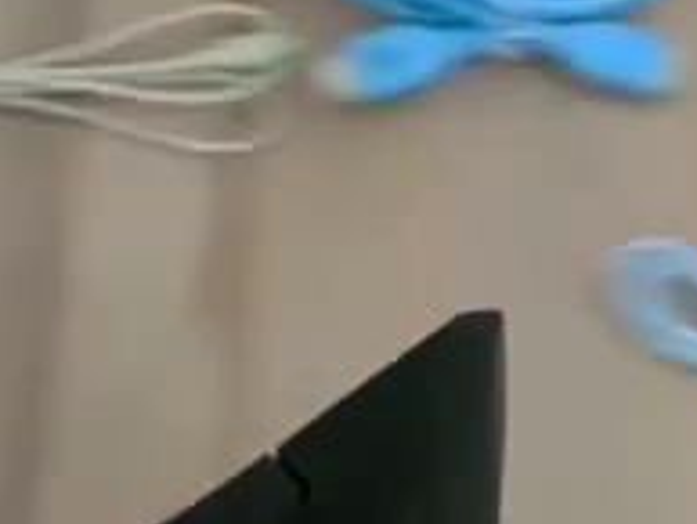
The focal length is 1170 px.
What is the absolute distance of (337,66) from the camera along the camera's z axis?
13.35 inches

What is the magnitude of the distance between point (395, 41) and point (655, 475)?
0.146m

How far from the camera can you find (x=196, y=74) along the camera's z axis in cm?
35.1

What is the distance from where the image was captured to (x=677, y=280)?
34.2 cm

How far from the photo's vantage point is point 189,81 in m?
0.350

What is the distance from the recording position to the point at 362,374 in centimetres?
33.4

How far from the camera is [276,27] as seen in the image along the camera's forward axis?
35.3 centimetres

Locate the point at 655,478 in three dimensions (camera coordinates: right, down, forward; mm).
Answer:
(88, 62, 331)

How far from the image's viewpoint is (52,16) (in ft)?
1.158

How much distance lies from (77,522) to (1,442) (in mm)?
28

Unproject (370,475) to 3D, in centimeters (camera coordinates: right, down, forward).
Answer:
(0.2, 1.3, 7.3)

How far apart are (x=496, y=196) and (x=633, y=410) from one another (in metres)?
0.074

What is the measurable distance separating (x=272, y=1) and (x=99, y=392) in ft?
0.403

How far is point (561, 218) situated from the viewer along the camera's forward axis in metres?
0.347

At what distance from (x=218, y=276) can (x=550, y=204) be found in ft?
0.322

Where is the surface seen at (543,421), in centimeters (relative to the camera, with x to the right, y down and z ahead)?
(5.6, 4.5, 33.3)

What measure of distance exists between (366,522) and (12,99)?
0.975 ft

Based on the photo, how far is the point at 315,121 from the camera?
35.0cm
